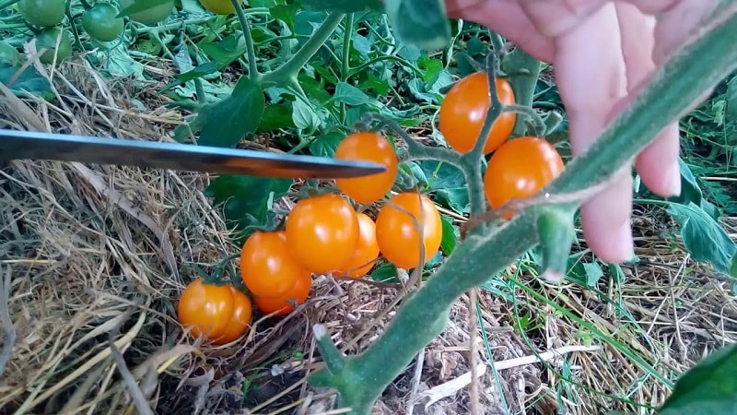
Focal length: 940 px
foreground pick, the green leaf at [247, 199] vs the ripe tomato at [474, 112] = the ripe tomato
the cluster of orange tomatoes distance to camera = 38.9 cm
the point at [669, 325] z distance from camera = 53.9 cm
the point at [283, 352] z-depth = 38.1 cm
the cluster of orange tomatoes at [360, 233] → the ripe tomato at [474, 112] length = 7.7 cm
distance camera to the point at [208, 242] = 42.9 cm
